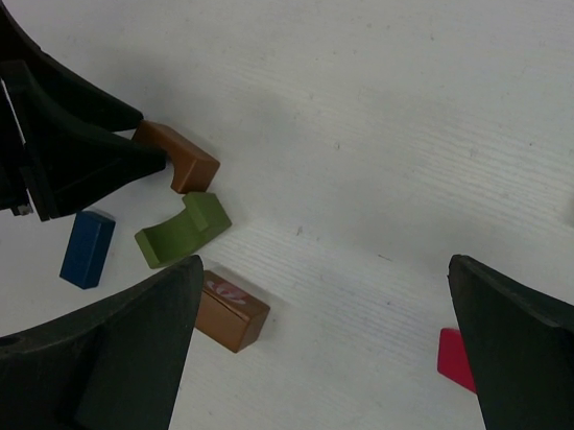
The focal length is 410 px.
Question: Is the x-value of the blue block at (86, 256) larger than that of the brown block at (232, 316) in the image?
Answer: no

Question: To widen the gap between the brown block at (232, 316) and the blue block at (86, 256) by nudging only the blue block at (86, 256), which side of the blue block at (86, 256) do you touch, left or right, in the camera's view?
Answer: right

